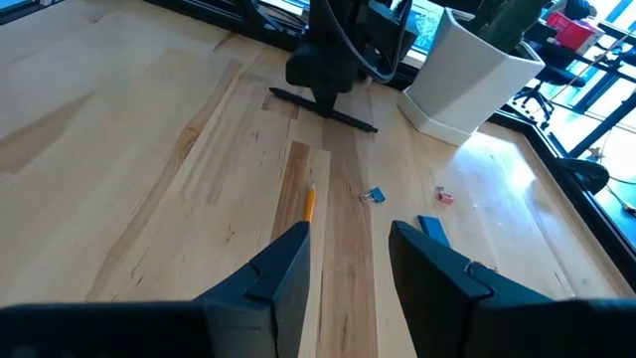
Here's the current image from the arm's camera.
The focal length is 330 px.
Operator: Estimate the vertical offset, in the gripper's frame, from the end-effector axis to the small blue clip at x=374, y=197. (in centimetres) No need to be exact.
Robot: 8 down
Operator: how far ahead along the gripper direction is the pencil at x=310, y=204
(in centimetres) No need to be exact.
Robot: 17
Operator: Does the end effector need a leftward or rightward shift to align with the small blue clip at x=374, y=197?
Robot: right
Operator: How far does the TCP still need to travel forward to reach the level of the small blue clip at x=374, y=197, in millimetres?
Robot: 204
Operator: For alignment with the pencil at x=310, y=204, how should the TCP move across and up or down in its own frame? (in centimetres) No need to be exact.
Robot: 2 left, 7 down
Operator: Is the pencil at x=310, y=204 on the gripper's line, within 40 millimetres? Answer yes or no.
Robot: No
